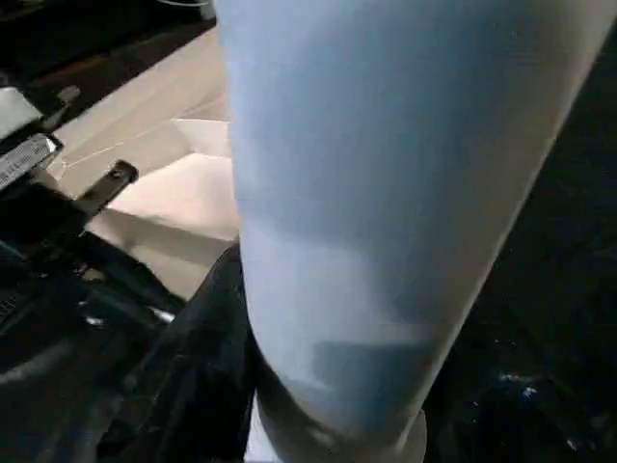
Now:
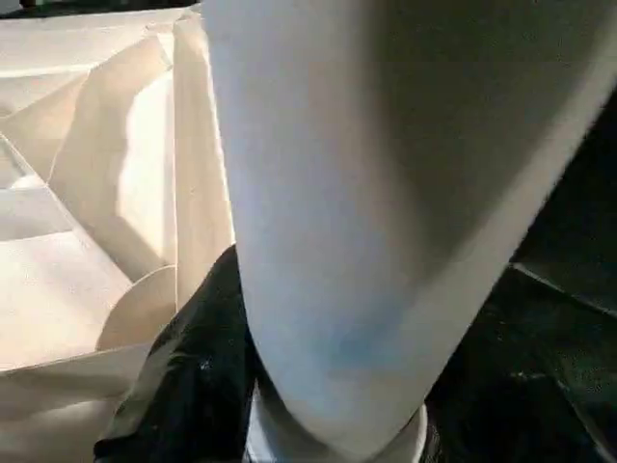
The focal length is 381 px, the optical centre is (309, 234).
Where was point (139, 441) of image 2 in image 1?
on the gripper
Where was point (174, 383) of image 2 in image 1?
on the gripper
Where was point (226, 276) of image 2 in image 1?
on the gripper
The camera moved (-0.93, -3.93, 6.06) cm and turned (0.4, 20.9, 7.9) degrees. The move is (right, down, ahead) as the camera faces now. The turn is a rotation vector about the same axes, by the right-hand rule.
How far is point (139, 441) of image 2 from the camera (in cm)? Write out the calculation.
Same point in image 1: it moves with the camera, so can't triangulate
Depth by eye: about 5.1 cm
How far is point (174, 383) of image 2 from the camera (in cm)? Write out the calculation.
Same point in image 1: it moves with the camera, so can't triangulate
Depth by eye: about 5.9 cm
